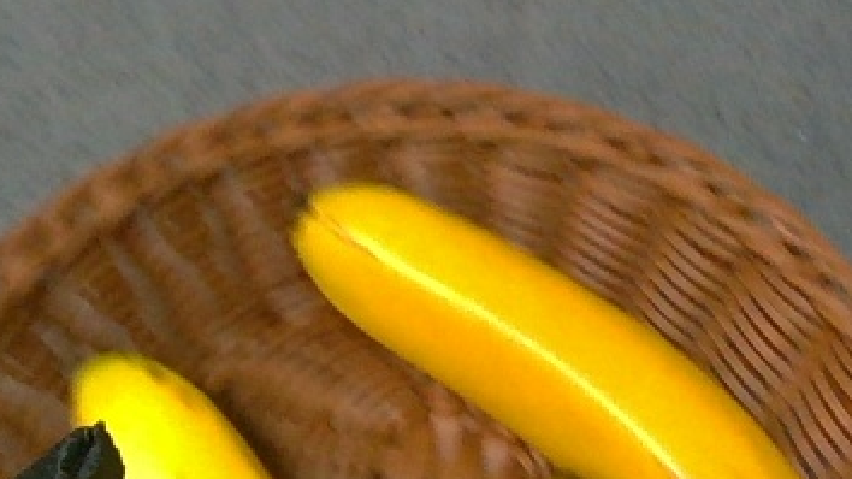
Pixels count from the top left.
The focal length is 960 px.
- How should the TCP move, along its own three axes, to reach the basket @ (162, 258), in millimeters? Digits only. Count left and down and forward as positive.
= (73, 64, 138)
